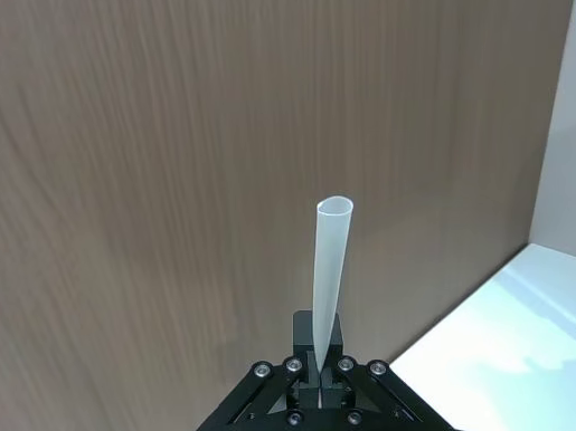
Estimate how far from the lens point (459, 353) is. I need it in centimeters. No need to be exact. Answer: Roughly 53 centimeters.
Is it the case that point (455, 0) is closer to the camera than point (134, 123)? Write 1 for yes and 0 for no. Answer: 0
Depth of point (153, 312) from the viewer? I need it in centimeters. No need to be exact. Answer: Roughly 28 centimeters.
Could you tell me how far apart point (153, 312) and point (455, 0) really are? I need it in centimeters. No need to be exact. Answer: Roughly 37 centimeters.
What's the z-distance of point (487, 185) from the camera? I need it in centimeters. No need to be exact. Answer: Roughly 57 centimeters.
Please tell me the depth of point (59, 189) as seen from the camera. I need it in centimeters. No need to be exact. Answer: Roughly 22 centimeters.
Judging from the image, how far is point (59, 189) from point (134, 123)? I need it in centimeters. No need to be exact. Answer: Roughly 5 centimeters.
